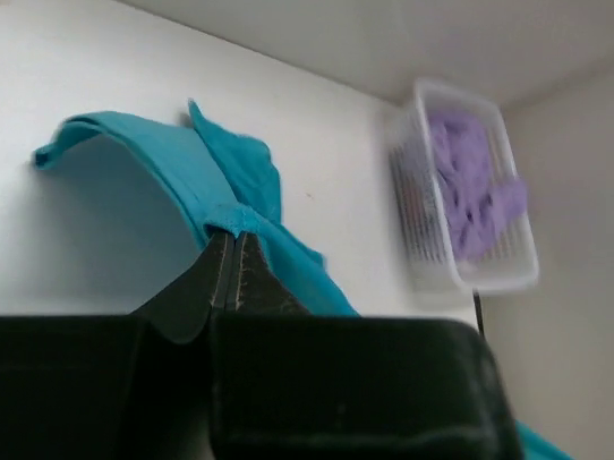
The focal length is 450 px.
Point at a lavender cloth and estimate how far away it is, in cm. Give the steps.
Location: (482, 207)
Opposite edges: (466, 112), (494, 244)
Span in pixels = sqrt((494 - 466)**2 + (244 - 112)**2) = 135 px
Actual span ~ 23.7 cm
Distance = focal length * actual span / span in pixels = 450 * 23.7 / 135 = 79.0 cm
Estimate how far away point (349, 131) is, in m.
0.738
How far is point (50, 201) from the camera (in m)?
0.469
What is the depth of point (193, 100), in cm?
59.0
